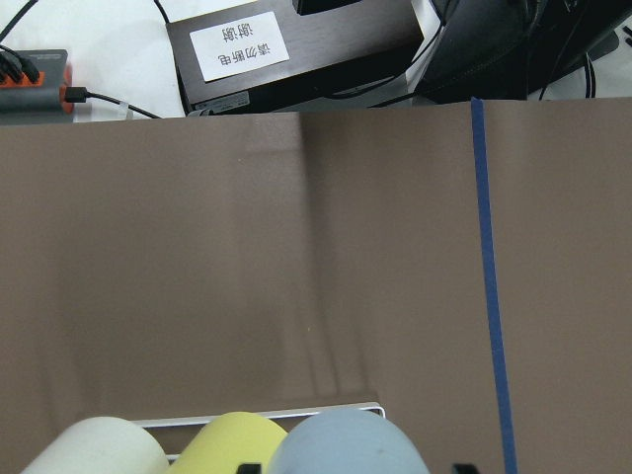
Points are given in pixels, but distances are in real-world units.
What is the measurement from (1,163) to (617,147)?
510 millimetres

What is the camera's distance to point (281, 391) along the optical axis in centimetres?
35.1

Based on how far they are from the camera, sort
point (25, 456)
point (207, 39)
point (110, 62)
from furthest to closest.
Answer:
point (110, 62), point (207, 39), point (25, 456)

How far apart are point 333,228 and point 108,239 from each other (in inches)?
6.94

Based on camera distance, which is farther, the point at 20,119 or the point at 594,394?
the point at 20,119

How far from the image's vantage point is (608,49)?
1.681ft

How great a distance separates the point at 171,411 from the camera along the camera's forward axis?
0.34 meters

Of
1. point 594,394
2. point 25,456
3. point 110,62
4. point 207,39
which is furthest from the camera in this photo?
point 110,62

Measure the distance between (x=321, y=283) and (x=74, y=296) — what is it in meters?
0.19

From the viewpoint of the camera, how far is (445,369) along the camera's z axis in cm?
36.2

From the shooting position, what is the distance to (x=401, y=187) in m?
0.38

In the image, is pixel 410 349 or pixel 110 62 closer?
pixel 410 349

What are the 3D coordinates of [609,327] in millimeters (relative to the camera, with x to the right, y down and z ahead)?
(242, 76, 376)

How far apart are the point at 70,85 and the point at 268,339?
0.33 meters

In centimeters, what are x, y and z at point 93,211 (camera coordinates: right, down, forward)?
(-17.5, -1.9, 35.6)

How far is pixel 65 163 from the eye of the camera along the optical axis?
359mm

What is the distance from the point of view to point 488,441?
0.36 meters

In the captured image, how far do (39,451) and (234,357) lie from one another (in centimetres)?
15.5

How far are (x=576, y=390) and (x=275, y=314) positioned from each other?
25.0cm

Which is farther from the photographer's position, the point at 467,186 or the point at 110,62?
the point at 110,62

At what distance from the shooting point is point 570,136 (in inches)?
15.50

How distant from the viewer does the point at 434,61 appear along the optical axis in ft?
1.52

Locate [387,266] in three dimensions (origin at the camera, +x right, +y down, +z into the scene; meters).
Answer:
(0.057, 0.025, 0.369)
